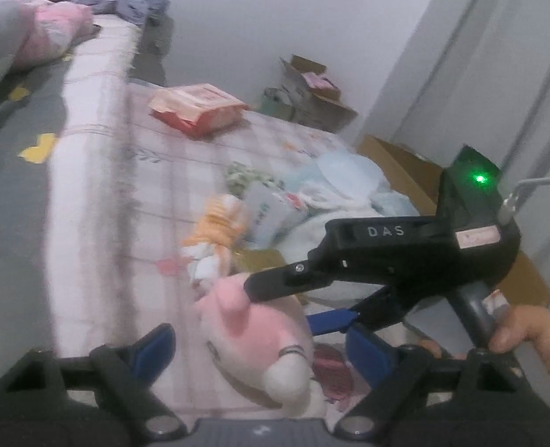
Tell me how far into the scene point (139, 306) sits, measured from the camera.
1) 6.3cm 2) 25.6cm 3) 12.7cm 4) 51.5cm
2
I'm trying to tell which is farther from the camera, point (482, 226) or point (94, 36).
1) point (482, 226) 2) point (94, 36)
2
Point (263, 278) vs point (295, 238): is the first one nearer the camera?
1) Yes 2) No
1
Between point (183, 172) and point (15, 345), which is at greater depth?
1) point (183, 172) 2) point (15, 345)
1
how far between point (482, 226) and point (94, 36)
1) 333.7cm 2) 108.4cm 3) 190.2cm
2
